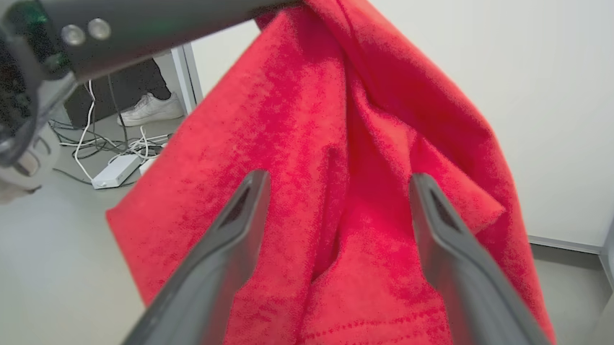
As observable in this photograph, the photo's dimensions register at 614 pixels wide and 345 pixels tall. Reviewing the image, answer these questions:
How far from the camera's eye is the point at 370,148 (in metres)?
0.12

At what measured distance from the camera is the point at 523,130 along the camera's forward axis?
2.057 feet

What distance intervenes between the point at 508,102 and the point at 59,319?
1.01 meters

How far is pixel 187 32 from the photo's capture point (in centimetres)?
10.1

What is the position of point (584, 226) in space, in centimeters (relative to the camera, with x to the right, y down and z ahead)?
(56.7, 11.3, 66.3)

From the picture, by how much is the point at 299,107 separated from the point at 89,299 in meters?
0.91

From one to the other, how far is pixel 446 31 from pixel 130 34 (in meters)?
0.63

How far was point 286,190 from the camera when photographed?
0.12 meters

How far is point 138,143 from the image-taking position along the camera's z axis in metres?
1.53

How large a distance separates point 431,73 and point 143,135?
67.18 inches

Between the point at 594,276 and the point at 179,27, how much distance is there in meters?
0.93

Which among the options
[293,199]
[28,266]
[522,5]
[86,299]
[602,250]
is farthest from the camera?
[28,266]

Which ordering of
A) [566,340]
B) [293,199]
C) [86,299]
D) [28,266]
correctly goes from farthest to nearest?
[28,266] → [86,299] → [566,340] → [293,199]

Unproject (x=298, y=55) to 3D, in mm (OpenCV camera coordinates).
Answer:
(-3, -37, 111)

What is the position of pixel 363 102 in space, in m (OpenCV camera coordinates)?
(0.019, -0.023, 0.115)

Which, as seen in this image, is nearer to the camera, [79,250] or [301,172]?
[301,172]

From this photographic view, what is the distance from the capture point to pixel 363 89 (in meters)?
0.12

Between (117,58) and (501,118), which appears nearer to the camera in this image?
(117,58)

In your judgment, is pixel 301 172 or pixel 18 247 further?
pixel 18 247

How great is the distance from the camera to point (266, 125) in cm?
11.3

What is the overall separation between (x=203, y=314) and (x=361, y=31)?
84 mm

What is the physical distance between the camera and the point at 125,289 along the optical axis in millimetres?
840

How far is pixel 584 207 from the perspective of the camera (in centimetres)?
64.6
